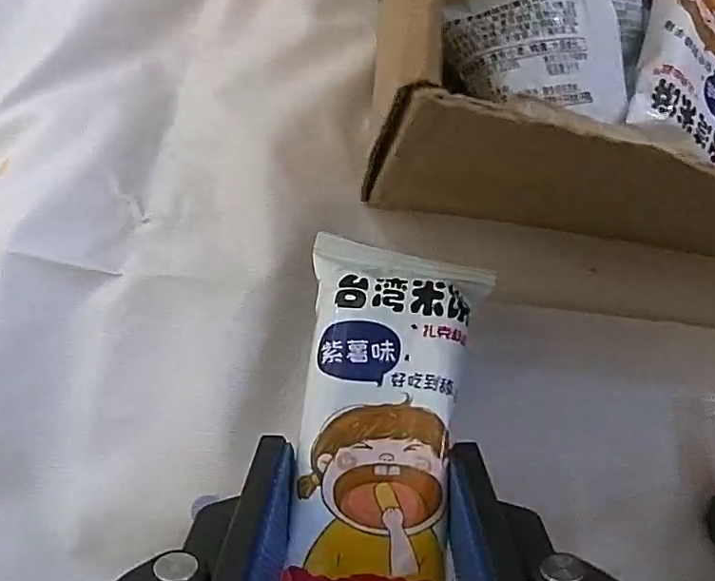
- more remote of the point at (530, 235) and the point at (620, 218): the point at (530, 235)
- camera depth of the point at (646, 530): 15 centimeters
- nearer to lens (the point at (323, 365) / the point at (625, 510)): the point at (323, 365)
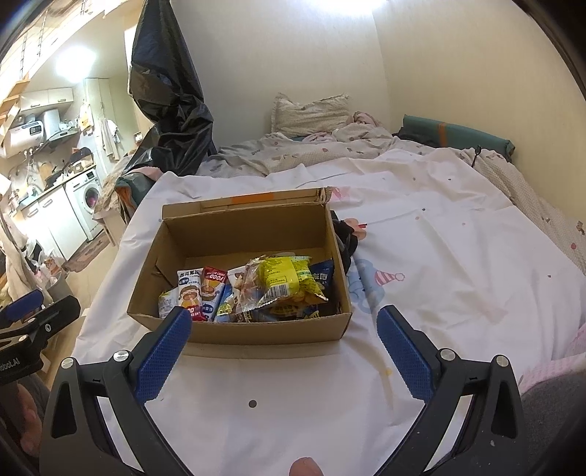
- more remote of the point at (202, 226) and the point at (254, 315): the point at (202, 226)
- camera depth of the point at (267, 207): 34 centimeters
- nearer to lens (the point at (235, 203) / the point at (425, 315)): the point at (425, 315)
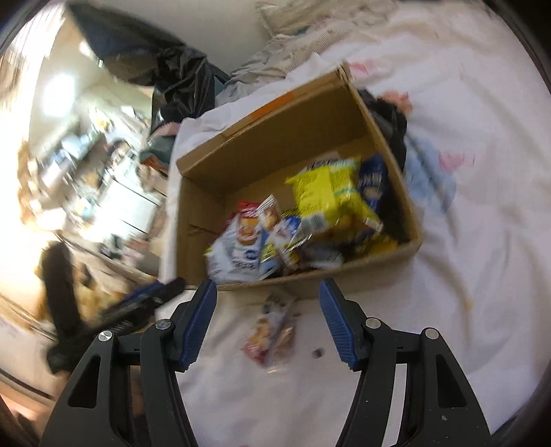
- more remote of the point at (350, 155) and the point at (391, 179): the point at (350, 155)
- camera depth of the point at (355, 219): 16 centimeters
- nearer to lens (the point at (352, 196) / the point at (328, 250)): the point at (352, 196)
